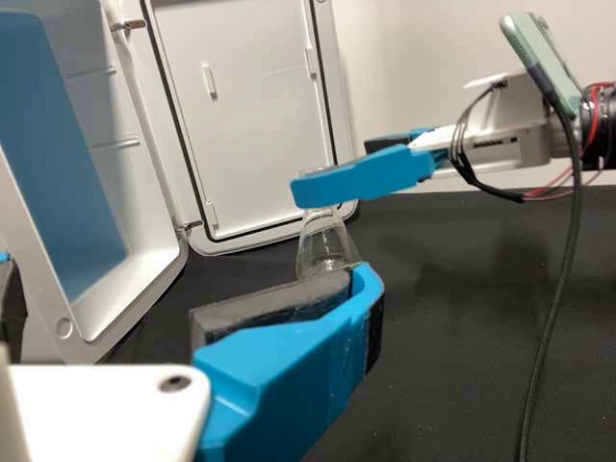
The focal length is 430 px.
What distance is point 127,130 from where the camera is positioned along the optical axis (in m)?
0.55

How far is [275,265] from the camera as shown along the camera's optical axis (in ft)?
1.88

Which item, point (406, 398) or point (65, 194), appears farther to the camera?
point (65, 194)

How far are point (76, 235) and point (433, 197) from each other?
52.5 cm

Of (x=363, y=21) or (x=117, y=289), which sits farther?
(x=363, y=21)

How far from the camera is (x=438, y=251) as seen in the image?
1.750ft

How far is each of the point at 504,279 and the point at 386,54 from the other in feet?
1.33

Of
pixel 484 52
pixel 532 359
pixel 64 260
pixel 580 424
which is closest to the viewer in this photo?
pixel 580 424

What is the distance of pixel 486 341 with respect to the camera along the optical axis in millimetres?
372

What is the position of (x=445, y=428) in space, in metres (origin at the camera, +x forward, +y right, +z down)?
(0.297, 0.095, 0.134)

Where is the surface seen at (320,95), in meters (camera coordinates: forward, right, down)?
(0.605, 0.022, -0.192)

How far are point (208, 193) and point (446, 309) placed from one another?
35.2 cm

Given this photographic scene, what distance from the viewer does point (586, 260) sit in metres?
0.46

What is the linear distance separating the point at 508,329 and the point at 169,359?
0.32 metres

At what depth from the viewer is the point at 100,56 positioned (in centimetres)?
52.1

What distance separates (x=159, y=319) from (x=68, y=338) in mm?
107

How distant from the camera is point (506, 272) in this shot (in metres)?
0.46

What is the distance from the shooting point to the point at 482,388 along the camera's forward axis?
0.33 m

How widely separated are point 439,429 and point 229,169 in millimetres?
425

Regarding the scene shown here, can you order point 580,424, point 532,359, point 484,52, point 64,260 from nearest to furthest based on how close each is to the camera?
point 580,424 < point 532,359 < point 64,260 < point 484,52

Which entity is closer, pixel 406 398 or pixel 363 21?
pixel 406 398

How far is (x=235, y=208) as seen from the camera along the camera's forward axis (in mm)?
618

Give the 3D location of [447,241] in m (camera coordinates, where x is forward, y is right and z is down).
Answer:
(0.557, 0.183, 0.011)
